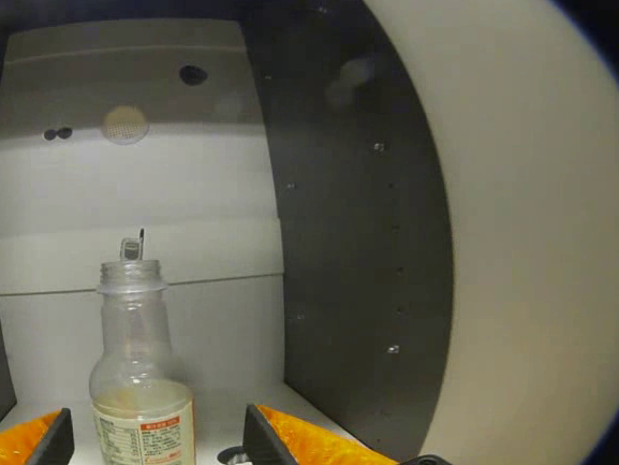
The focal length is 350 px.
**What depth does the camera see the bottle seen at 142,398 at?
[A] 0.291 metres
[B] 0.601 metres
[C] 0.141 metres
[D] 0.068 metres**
C

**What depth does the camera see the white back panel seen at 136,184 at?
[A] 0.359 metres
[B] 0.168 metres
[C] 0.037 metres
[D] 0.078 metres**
A

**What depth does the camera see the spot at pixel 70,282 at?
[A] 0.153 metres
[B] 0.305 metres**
B

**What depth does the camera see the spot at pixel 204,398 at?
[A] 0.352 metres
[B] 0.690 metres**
A

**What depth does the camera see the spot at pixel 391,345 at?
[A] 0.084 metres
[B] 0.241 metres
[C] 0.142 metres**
B

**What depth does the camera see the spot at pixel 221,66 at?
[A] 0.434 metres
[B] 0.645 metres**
A

